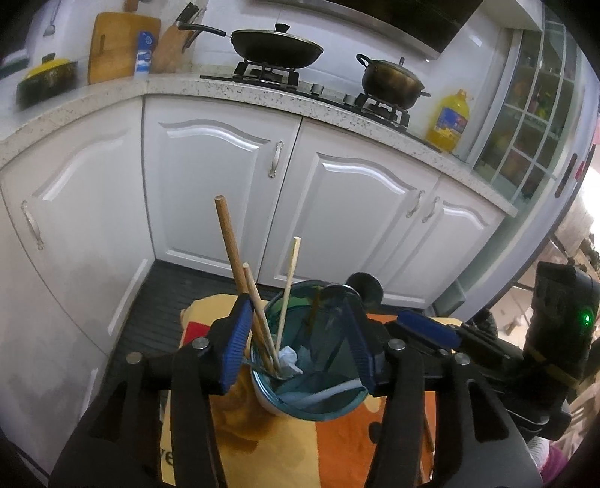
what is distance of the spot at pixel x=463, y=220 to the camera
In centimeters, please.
~68.9 cm
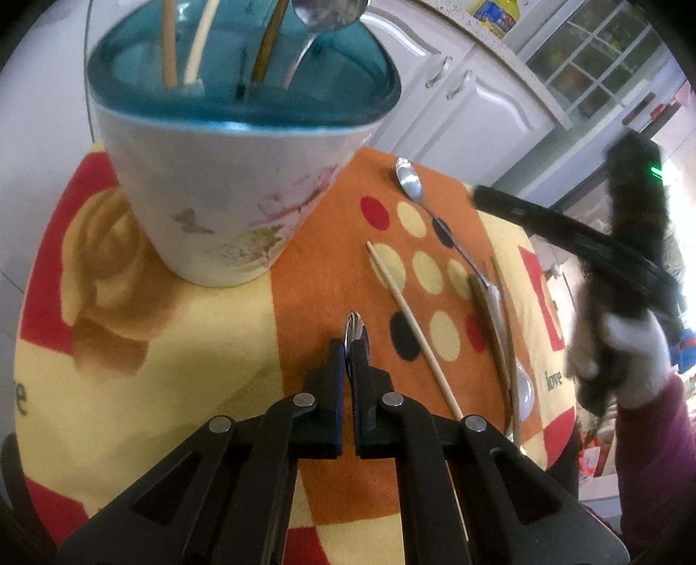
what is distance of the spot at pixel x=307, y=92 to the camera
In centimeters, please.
~11.1 cm
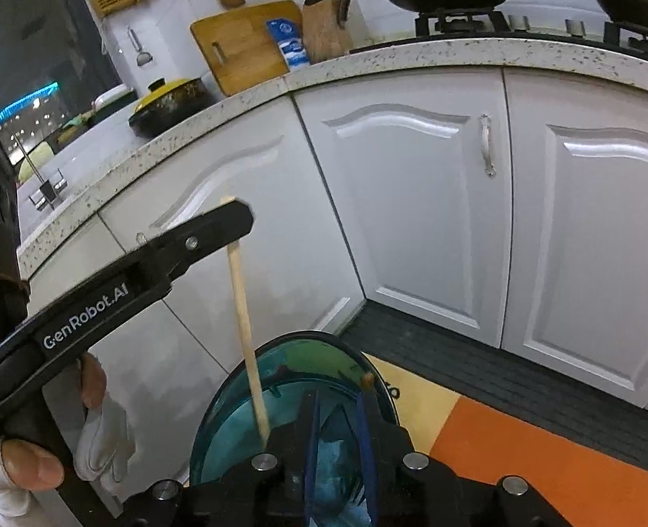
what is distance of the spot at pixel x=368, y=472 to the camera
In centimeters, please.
~7.3 cm
